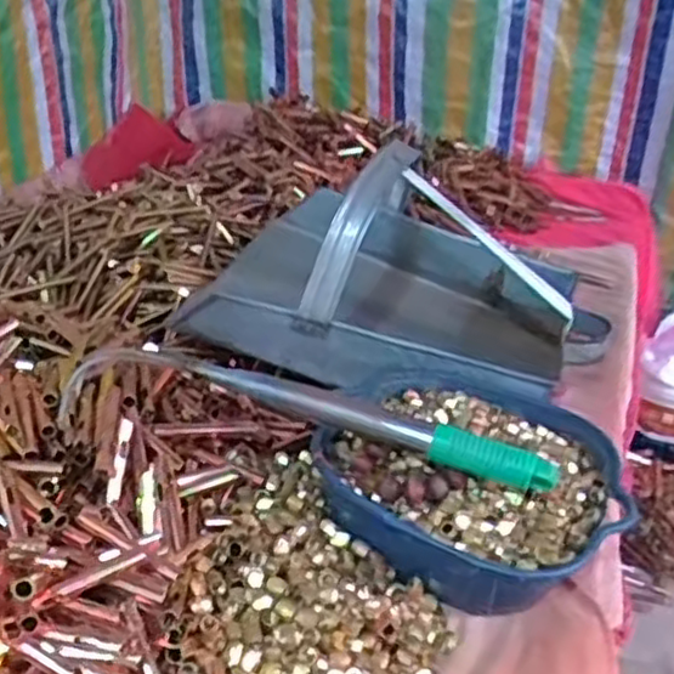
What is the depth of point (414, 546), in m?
0.60
